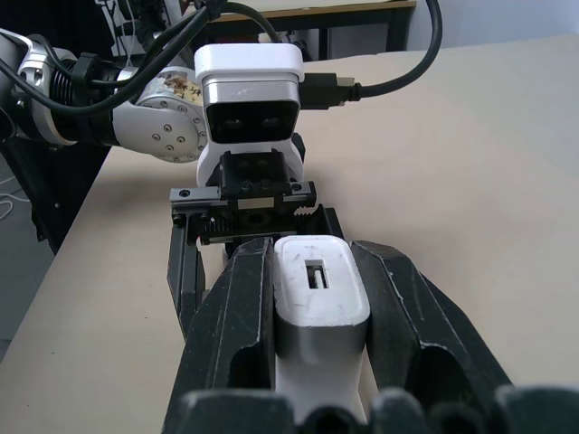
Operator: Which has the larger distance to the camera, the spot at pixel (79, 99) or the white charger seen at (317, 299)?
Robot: spot at pixel (79, 99)
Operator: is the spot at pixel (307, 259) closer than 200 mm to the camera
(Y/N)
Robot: Y
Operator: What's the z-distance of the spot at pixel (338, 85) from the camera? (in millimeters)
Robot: 170
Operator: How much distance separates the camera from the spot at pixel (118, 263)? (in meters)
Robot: 0.238
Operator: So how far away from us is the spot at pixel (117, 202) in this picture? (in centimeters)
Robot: 29.8
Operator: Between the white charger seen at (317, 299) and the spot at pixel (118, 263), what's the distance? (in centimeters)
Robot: 19.7
